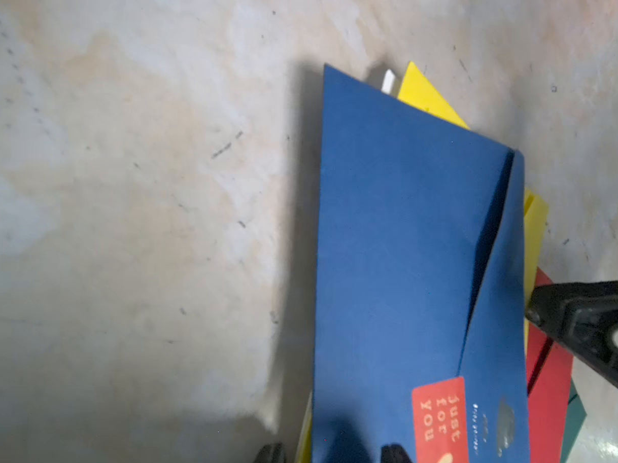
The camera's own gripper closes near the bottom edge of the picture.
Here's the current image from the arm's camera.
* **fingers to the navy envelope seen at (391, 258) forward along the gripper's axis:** 3 centimeters
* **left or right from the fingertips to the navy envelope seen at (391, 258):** right
